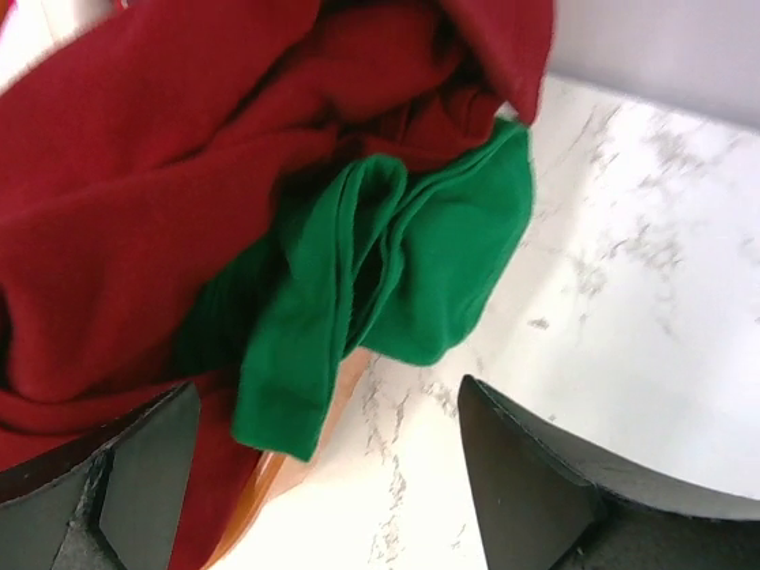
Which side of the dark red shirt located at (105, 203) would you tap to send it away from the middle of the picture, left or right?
right
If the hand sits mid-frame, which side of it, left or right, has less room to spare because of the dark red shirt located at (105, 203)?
left
